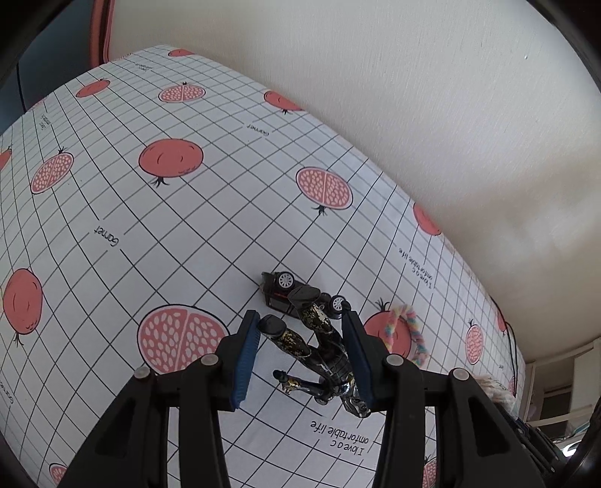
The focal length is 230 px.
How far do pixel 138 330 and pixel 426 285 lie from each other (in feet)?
1.01

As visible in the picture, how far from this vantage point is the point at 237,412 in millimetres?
137

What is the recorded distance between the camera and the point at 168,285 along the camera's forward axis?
0.510 feet

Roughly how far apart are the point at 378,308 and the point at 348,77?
366mm

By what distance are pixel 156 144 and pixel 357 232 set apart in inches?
9.73

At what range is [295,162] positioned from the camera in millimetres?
256

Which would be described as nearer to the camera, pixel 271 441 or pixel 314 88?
pixel 271 441

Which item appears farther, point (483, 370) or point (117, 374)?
point (483, 370)

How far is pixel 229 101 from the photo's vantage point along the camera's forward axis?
26.5 cm

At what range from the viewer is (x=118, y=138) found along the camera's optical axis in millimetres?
179

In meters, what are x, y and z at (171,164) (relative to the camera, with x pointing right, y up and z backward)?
(-0.129, 0.094, -0.194)

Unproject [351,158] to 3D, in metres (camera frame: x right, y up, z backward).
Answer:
(0.074, 0.142, -0.301)

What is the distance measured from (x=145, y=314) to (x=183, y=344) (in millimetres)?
37

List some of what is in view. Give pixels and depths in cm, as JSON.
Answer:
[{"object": "pomegranate-print cloth", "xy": [188, 233], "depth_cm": 17.7}, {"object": "black toy car", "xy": [280, 291], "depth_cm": 15.7}]

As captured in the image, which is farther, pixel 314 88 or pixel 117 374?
pixel 314 88

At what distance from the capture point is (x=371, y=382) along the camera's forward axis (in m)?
0.07

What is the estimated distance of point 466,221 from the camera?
34.7 centimetres

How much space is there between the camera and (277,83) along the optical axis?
362 millimetres
